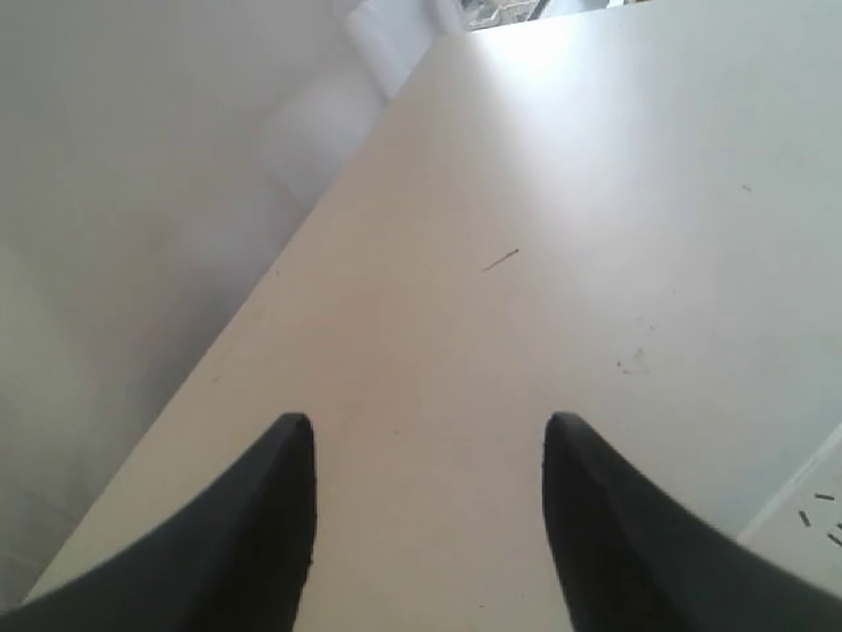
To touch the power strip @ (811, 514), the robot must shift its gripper 17cm to the right, 12cm down and 13cm forward.
